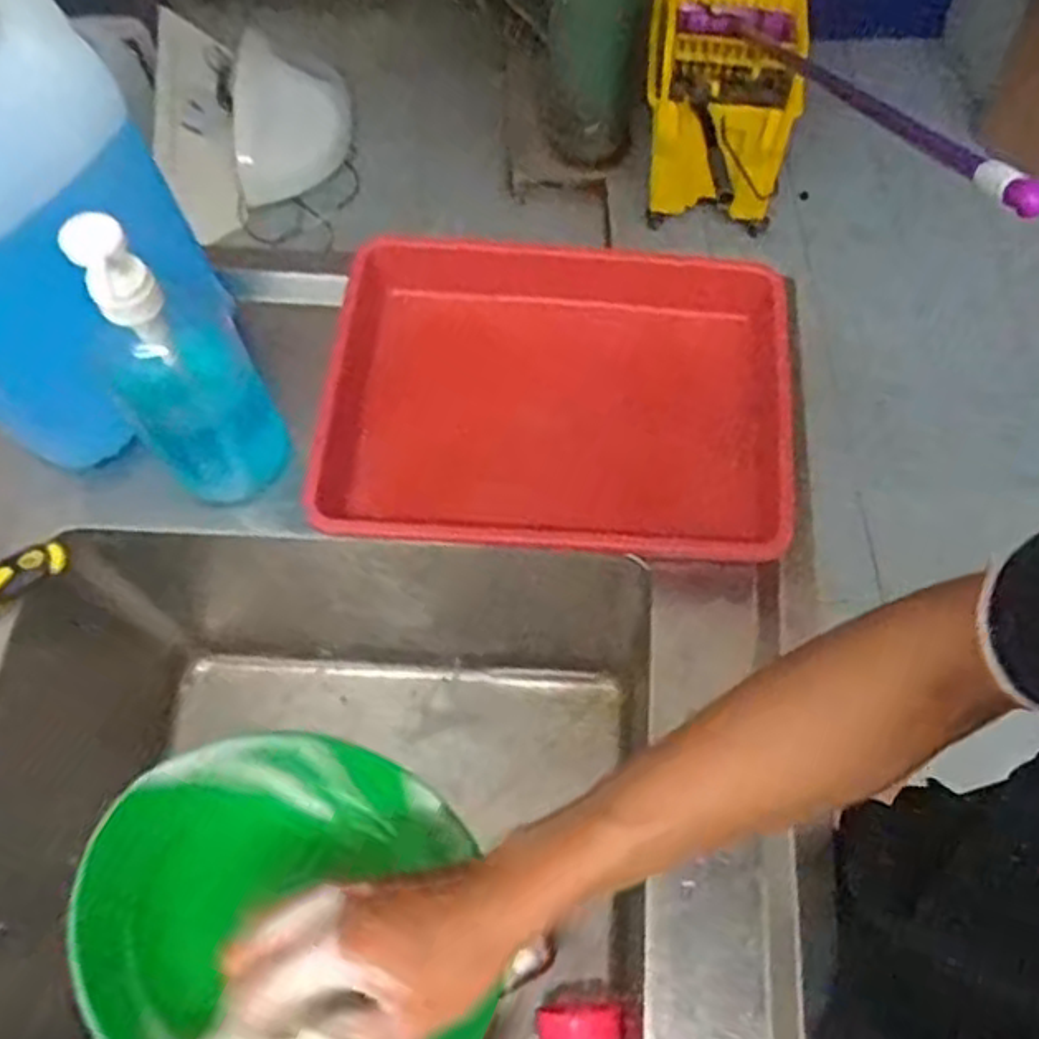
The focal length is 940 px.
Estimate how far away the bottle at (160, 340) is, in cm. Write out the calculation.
Edges: (88, 212), (249, 502)
True size: about 21.8 cm
Apparent size = sqrt((249 - 88)^2 + (502 - 212)^2) = 332 px
Depth = focal length * true size / apparent size = 940 * 21.8 / 332 = 61.7 cm
